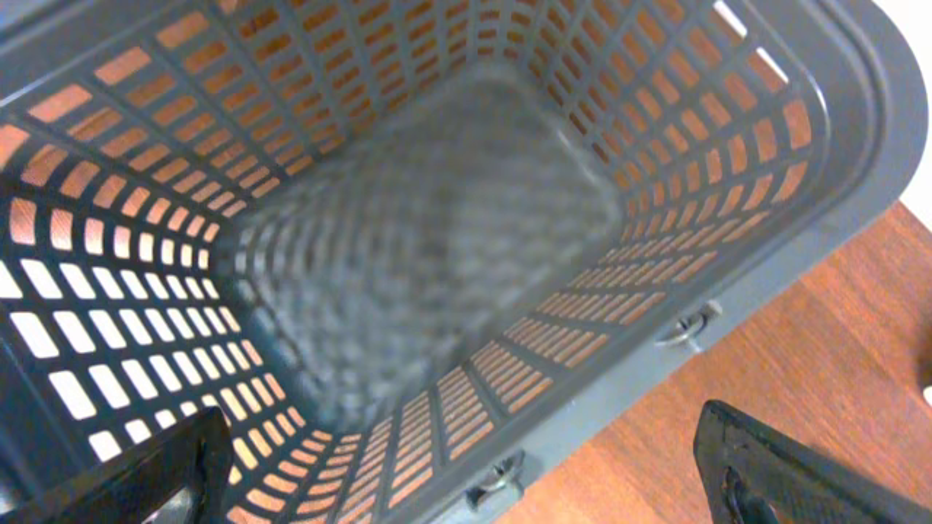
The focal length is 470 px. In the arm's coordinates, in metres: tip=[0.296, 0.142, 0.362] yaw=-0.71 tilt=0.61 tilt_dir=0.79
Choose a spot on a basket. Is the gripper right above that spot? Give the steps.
Basket: pixel (861, 131)
Where the gripper would land: (446, 356)
Gap right in the picture ≈ 0.190 m
Gap up in the picture ≈ 0.116 m
Picture right, in the arm's axes = (cos(yaw), sin(yaw)) = (cos(-0.71), sin(-0.71)) = (0.758, -0.652)
Picture up, in the arm's axes = (-sin(yaw), cos(yaw)) = (0.652, 0.758)
Move = gap right × picture right + gap up × picture up = 0.190 × (0.758, -0.652) + 0.116 × (0.652, 0.758) = (0.220, -0.036) m
Goal = tip + move = (0.296, 0.142) + (0.220, -0.036) = (0.516, 0.106) m
Length of the move = √(0.220² + (-0.036)²) = 0.223 m
Lined up (within 0.02 m)? 0.223 ≥ 0.02, so no
